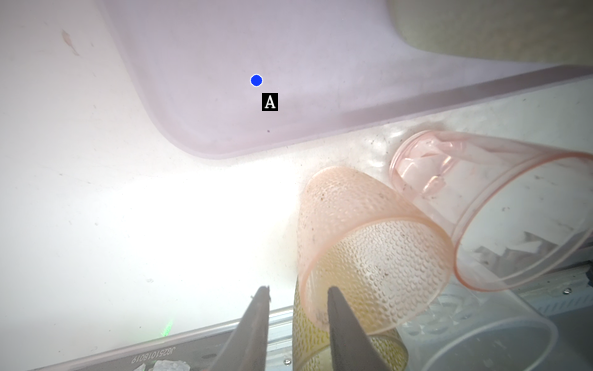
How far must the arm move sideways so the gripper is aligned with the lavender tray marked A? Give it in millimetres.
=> Left by 22 millimetres
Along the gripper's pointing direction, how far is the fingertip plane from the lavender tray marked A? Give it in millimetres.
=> 73 millimetres
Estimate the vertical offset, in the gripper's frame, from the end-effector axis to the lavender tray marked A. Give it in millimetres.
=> Up by 83 millimetres
